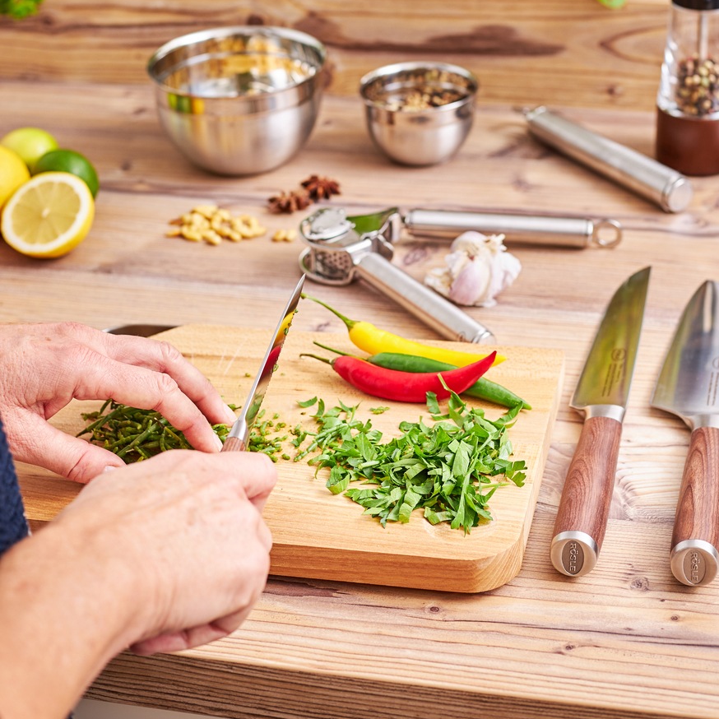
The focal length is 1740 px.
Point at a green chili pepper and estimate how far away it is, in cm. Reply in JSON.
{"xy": [433, 367], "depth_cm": 98.1}
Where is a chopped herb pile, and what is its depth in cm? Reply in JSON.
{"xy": [415, 461], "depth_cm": 91.1}
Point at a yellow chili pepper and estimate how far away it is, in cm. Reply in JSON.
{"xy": [400, 344], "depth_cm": 100.6}
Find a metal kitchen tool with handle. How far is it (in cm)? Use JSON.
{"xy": [598, 429], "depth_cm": 93.8}
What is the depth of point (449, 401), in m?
0.96
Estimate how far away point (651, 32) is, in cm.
133.4
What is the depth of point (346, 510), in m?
0.89
